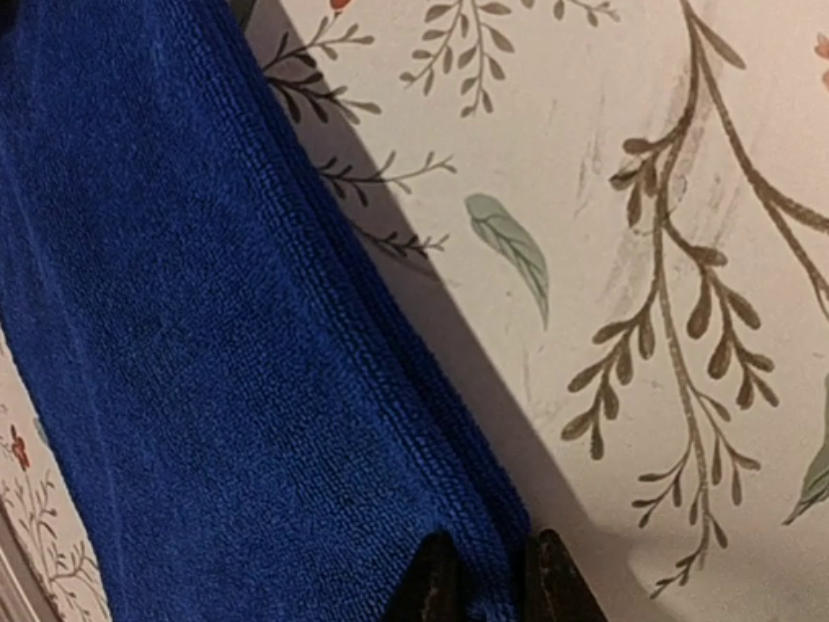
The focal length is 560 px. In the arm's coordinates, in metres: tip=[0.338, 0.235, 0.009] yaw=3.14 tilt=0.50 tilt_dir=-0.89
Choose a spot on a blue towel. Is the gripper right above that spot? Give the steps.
Blue towel: at (260, 435)
Going straight down, the gripper lands at: (496, 543)
Gap right in the image: about -0.046 m
Gap up in the image: about 0.020 m
Image right, in the arm's axes = (cos(yaw), sin(yaw)) = (cos(3.14), sin(3.14)) = (-1.000, 0.002)
Image up, in the arm's axes = (-sin(yaw), cos(yaw)) = (-0.002, -1.000)
Move = gap right * image right + gap up * image up = -0.046 * (-1.000, 0.002) + 0.020 * (-0.002, -1.000) = (0.046, -0.020) m
Target = tip + move = (0.338, 0.235) + (0.046, -0.020) = (0.384, 0.215) m
Distance to move = sqrt(0.046^2 + (-0.020)^2) = 0.050 m
Lined up (within 0.02 m)? 0.050 >= 0.02, so no
